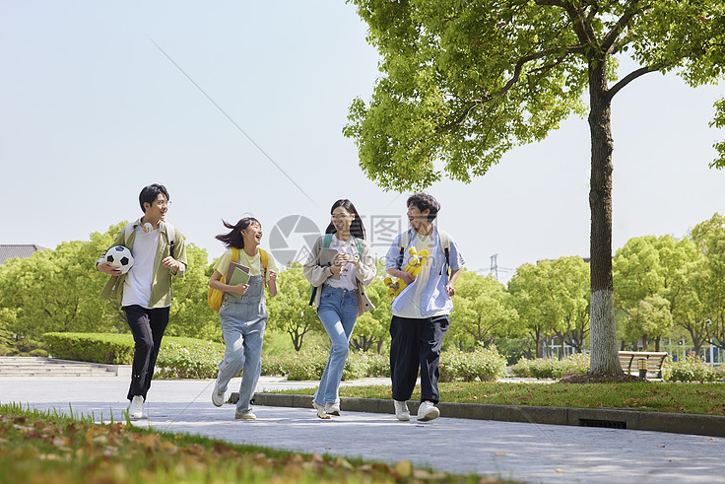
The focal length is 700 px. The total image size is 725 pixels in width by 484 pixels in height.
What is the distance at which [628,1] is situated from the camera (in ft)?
42.4

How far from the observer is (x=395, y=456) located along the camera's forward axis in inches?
181

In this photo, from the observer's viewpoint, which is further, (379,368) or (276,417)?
(379,368)

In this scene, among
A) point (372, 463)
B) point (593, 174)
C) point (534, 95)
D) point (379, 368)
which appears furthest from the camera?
point (379, 368)

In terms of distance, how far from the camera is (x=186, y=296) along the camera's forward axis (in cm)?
3890

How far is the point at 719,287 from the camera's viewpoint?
38.3m

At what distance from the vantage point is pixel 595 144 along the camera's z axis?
44.0 ft

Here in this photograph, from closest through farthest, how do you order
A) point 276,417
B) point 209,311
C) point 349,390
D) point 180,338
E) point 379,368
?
1. point 276,417
2. point 349,390
3. point 379,368
4. point 180,338
5. point 209,311

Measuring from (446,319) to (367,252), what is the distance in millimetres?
1099

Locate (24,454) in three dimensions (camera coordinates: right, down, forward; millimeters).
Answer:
(-1574, 990, 3244)

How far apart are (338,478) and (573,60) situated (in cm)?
1412

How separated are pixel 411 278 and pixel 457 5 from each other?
6.81 metres

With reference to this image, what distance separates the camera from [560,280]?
48637mm

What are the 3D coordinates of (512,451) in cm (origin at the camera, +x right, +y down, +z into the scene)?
(108, 151, 508)

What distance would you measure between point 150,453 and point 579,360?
22.2 metres

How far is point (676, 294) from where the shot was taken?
1713 inches

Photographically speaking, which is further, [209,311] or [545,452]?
[209,311]

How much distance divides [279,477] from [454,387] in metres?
8.91

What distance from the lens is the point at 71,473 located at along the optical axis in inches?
100

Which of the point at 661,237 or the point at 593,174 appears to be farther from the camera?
the point at 661,237

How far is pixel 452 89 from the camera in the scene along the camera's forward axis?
47.2ft

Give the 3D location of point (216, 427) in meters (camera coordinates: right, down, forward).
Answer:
(-1.36, 1.72, 6.50)

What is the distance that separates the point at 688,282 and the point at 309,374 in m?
29.5
